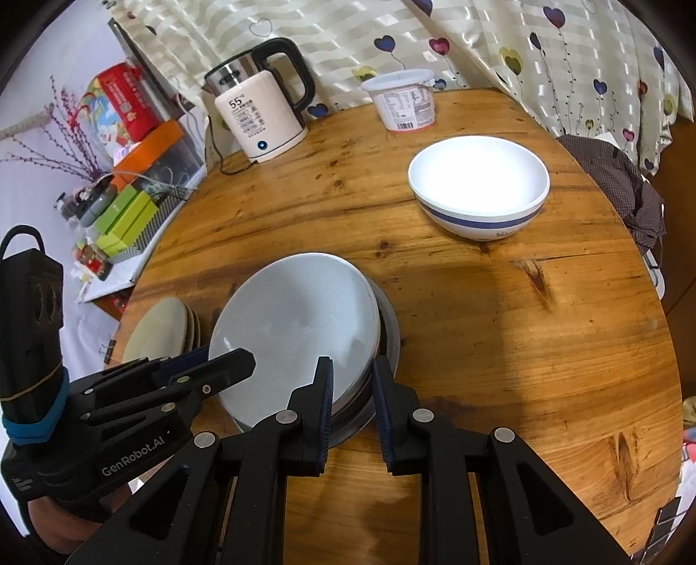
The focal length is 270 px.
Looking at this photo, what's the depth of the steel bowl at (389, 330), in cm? Looks like 14.9 cm.
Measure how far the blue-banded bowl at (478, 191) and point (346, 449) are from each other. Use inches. approx 9.0 in
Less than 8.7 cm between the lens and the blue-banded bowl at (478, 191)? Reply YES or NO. NO
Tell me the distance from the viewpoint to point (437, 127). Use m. Estimated at 0.340 m.
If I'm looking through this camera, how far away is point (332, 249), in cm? Approximately 26.1 cm.
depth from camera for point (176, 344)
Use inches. Around 9.0 in.
